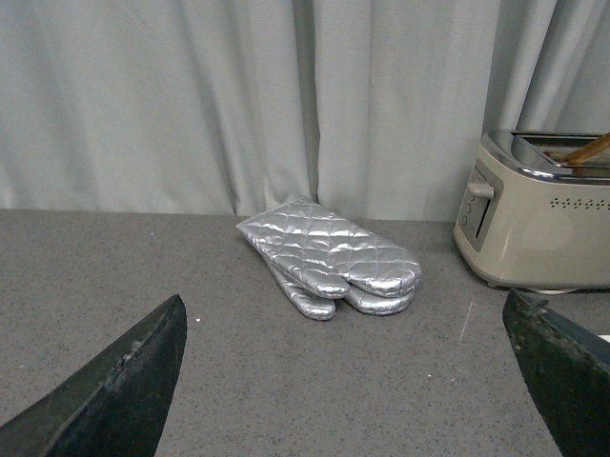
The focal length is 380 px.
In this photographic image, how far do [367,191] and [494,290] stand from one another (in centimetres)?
25.8

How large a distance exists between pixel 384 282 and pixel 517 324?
0.392 meters

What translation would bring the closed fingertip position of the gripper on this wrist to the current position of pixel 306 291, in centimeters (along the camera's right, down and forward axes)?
(-0.8, 5.6, 39.3)

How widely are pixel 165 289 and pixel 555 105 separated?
0.658 meters

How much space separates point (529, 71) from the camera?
54.8 centimetres

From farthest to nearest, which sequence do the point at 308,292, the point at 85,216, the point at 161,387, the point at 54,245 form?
the point at 85,216
the point at 54,245
the point at 308,292
the point at 161,387

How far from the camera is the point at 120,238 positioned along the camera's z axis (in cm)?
61.8

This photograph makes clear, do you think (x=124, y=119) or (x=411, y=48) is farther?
(x=124, y=119)

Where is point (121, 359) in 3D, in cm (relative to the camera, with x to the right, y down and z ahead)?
(-3.5, 2.4, 7.3)

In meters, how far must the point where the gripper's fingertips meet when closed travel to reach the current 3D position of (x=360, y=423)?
0.311

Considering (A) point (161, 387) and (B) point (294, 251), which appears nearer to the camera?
(A) point (161, 387)

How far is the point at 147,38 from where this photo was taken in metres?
0.536

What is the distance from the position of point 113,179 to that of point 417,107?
52.2 cm

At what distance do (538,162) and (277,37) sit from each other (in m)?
0.375

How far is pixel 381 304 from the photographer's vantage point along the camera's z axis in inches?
18.93

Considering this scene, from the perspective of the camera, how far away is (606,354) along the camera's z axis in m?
0.072

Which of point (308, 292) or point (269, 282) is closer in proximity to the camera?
point (308, 292)

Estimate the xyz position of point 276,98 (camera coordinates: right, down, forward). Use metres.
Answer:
(-0.042, -0.203, 0.569)

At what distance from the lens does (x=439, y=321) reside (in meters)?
0.484

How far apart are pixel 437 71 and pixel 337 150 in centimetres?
18.5

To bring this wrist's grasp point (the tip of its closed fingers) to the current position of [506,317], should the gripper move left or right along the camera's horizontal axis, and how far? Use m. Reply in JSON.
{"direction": "right", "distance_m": 0.042}

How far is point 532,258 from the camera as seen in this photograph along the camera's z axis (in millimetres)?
496

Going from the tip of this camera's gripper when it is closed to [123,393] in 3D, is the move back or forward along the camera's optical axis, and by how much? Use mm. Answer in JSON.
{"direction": "back", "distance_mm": 32}

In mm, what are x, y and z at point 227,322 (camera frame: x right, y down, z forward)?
(-96, 110, 472)

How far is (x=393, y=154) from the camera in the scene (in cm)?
62.8

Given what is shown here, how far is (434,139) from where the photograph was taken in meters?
0.605

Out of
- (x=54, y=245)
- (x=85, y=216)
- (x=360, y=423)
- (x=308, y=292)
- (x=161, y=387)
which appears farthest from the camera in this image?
(x=85, y=216)
